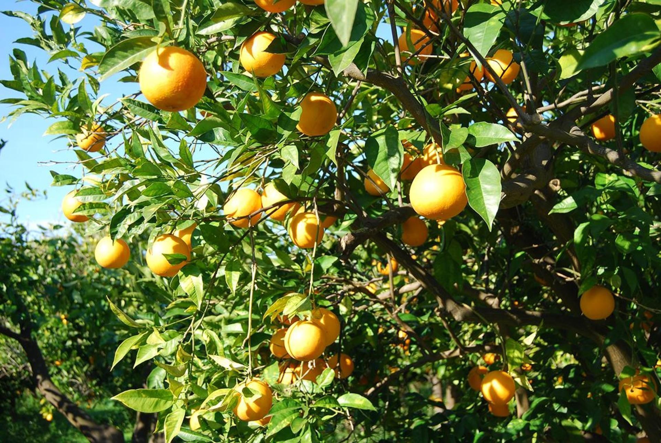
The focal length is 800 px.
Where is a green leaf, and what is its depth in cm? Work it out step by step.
Location: (482, 188)
Edges: (476, 158), (490, 229)
Span in the image = √((490 - 476)² + (229 - 158)²) = 72 px
Real span ≈ 8.2 cm
Distance = focal length · real span / span in the image = 800 · 8.2 / 72 = 91.1 cm
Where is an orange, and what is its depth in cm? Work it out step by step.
Location: (172, 78)
Edges: (142, 63), (203, 94)
Span in the image = √((203 - 142)² + (94 - 63)²) = 68 px
Real span ≈ 7.7 cm
Distance = focal length · real span / span in the image = 800 · 7.7 / 68 = 90.6 cm
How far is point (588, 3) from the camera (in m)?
0.953
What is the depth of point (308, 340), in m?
1.145
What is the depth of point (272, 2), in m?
0.925
